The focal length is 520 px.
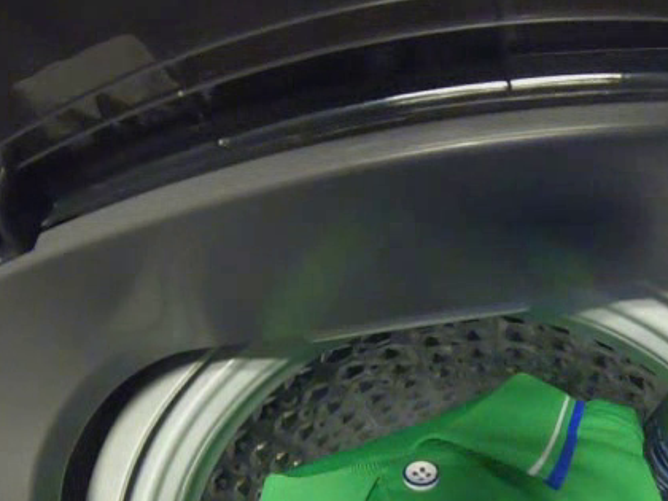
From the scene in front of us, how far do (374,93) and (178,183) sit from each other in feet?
0.159

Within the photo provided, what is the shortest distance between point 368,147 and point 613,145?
0.046 m

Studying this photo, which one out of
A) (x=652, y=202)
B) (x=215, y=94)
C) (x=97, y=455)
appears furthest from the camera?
(x=97, y=455)

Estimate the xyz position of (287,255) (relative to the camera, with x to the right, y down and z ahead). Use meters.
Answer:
(-0.010, 0.001, 0.113)

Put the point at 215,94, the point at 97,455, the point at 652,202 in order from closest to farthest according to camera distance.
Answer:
1. the point at 652,202
2. the point at 215,94
3. the point at 97,455

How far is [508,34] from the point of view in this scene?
101 millimetres

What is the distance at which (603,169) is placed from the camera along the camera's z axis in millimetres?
90

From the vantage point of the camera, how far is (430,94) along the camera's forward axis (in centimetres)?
11.2

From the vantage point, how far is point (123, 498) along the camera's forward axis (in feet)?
0.504

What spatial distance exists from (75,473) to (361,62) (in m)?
0.166

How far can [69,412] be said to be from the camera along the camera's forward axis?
14.4 centimetres

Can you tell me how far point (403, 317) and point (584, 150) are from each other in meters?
0.061

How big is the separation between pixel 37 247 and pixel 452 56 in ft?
0.365

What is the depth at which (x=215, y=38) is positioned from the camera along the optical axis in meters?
0.105

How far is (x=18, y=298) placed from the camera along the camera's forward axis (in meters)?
0.124

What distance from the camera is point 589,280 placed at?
0.108 meters

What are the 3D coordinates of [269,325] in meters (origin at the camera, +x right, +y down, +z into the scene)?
(-0.016, 0.020, 0.127)

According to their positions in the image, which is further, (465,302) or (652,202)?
(465,302)

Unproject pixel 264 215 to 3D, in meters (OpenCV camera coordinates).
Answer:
(-0.014, -0.008, 0.106)

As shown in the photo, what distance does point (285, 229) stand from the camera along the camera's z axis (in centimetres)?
10.8

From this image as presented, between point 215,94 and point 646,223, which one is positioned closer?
point 646,223

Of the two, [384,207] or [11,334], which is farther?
[11,334]

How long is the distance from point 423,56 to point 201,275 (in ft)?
0.242
